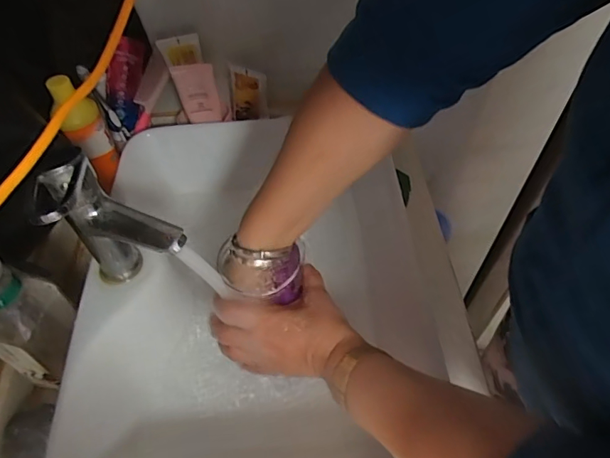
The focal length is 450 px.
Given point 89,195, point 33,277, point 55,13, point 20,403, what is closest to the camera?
point 89,195

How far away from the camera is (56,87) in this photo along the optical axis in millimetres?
500

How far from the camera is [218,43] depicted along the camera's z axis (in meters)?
0.68

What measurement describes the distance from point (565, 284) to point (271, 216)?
8.94 inches

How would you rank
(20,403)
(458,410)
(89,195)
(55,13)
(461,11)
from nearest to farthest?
(461,11)
(458,410)
(89,195)
(20,403)
(55,13)

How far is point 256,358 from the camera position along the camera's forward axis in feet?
1.41

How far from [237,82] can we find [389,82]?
381 millimetres

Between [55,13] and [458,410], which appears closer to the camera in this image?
[458,410]

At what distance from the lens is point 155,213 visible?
0.59m

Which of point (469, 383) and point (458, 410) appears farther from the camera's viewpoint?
point (469, 383)

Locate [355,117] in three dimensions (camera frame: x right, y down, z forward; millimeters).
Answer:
(36, -80, 326)

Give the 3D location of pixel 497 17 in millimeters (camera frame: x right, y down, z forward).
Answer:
(108, -119, 256)

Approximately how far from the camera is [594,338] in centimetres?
21.2

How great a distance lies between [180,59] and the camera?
2.023ft

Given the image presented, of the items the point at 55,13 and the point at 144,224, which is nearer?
the point at 144,224

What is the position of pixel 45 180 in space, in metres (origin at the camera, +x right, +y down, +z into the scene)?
(-0.207, -0.038, 0.361)

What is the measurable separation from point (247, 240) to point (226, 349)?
11.2cm

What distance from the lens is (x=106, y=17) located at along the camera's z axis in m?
0.58

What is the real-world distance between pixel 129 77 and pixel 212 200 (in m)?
0.20

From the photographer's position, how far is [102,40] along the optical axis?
1.935ft

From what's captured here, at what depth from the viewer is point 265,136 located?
0.63 metres

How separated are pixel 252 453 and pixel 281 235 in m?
0.23

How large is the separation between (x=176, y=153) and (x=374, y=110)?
35.0 centimetres
